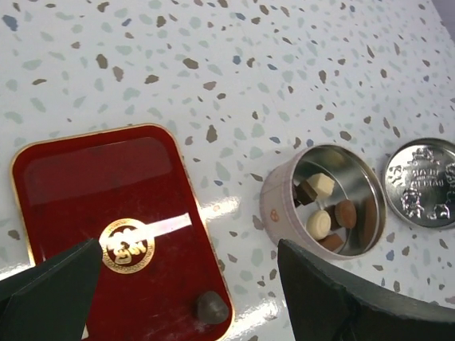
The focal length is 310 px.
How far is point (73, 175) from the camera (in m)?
0.320
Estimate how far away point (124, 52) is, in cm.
37.9
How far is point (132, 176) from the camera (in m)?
0.340
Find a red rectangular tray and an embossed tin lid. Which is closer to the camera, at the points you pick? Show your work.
Red rectangular tray: at (103, 185), depth ≈ 32.7 cm
Embossed tin lid: at (418, 177), depth ≈ 46.5 cm
Comparison: 32.7 < 46.5
Closer to the camera: red rectangular tray
